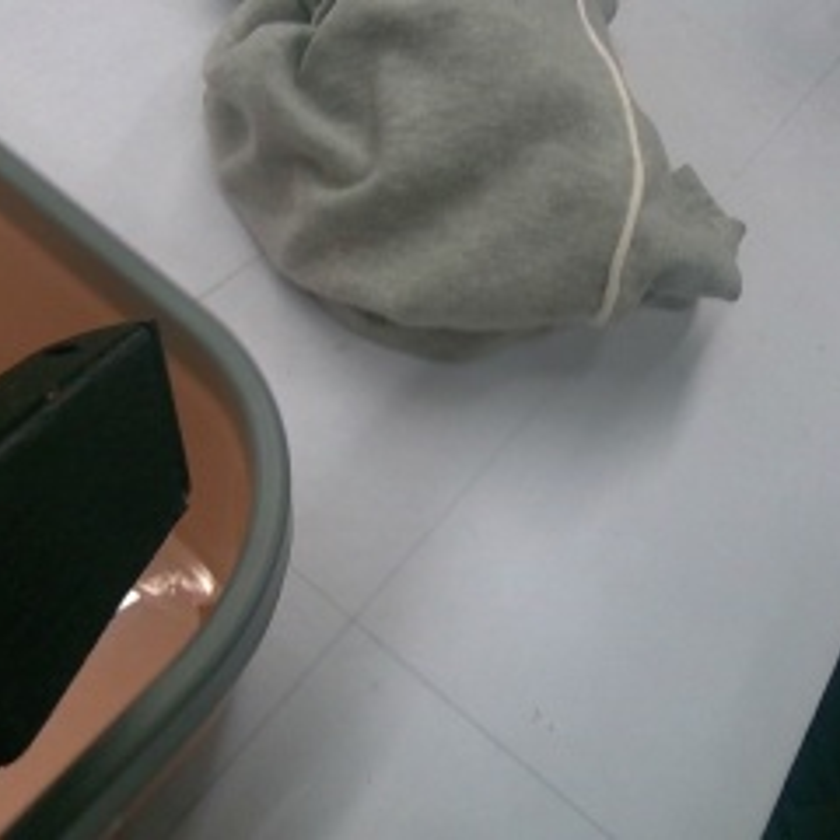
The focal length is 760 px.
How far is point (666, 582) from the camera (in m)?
0.20
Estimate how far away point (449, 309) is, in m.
0.19
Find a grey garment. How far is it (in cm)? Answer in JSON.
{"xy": [418, 117], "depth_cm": 18.0}
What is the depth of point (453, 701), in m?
0.18
